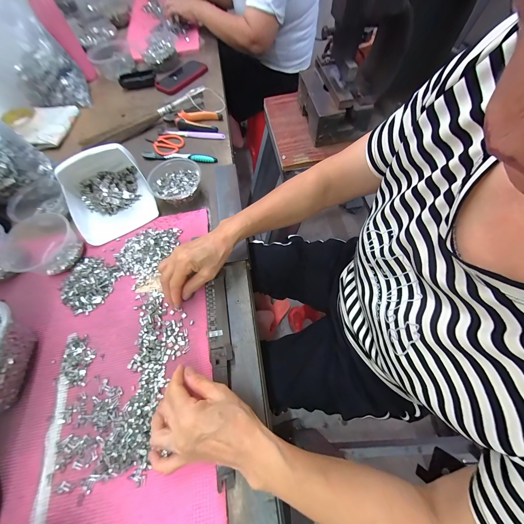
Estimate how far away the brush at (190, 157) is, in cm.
53.5
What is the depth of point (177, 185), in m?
0.449
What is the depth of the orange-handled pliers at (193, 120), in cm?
58.6
